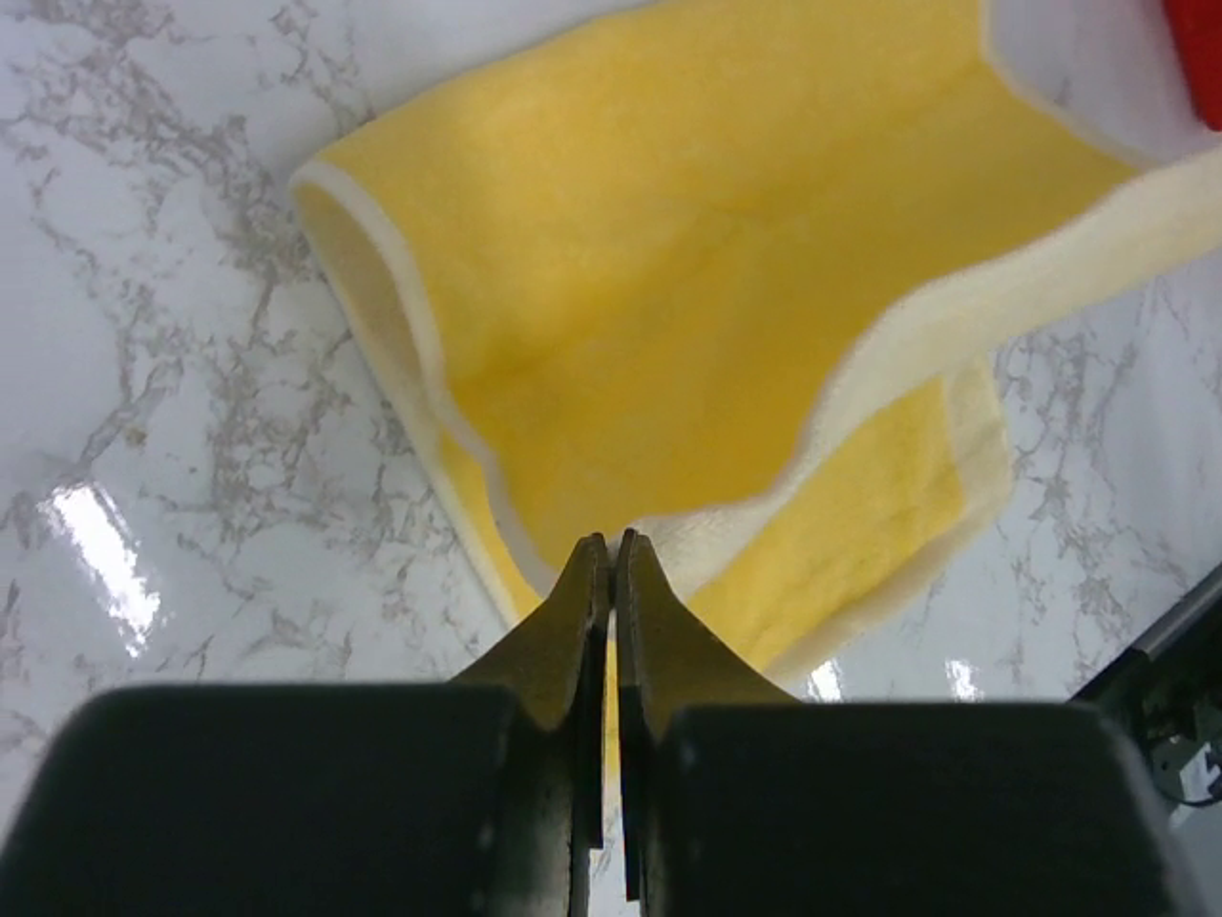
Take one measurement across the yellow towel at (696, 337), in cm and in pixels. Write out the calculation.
Actual size: about 24.6 cm
Opposite edges: (432, 475), (1080, 139)
Size in pixels = sqrt((1080 - 432)^2 + (475 - 139)^2) = 730 px
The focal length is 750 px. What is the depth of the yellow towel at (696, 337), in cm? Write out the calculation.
Distance = focal length * actual size / size in pixels = 750 * 24.6 / 730 = 25.3 cm
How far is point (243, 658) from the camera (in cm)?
21.3
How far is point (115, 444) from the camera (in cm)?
19.5
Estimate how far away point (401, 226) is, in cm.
20.6
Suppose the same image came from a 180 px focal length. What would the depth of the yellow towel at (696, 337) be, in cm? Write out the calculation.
Distance = focal length * actual size / size in pixels = 180 * 24.6 / 730 = 6.1 cm
